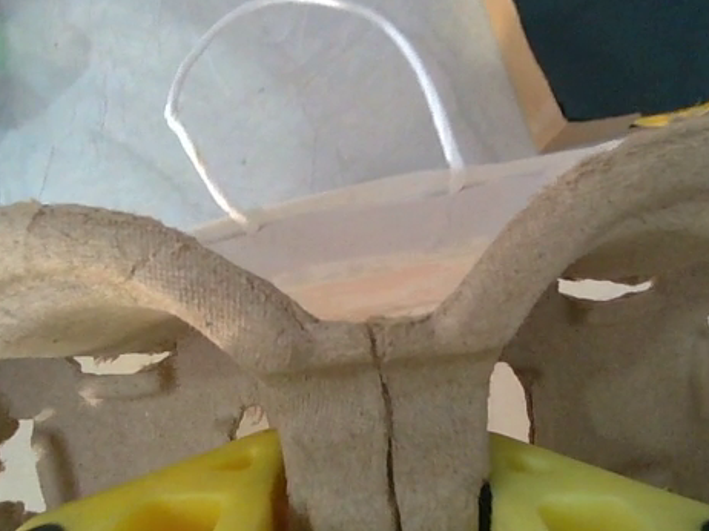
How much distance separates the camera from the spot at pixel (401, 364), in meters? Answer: The camera is 0.065 meters from the spot at pixel (401, 364).
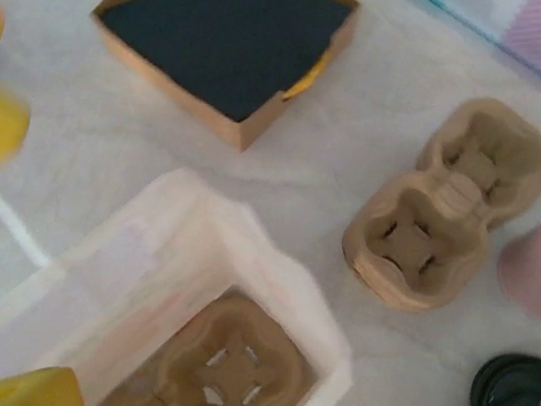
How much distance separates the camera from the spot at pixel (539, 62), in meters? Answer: The camera is 0.587 meters from the spot at pixel (539, 62).
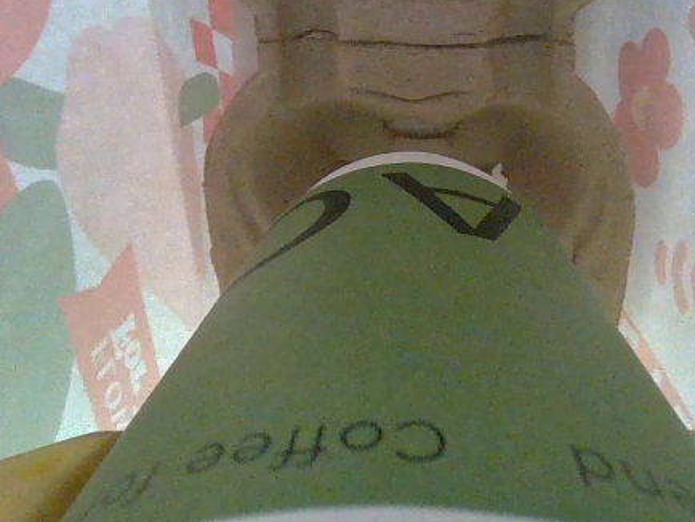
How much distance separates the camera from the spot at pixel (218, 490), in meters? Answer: The camera is 0.051 meters from the spot at pixel (218, 490).
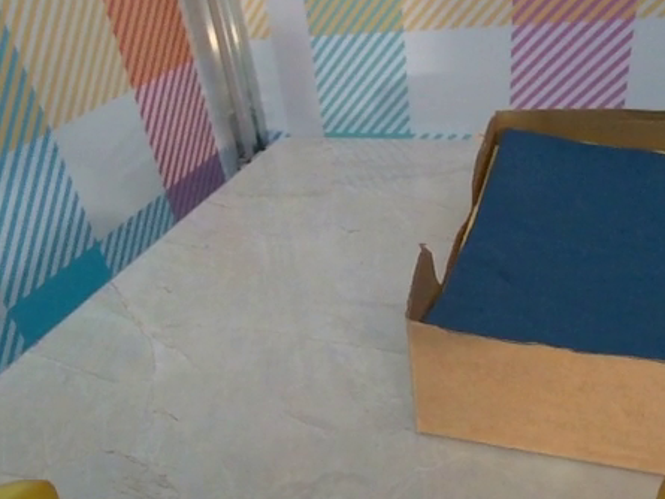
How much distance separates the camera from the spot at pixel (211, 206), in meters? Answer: The camera is 0.439 meters from the spot at pixel (211, 206).
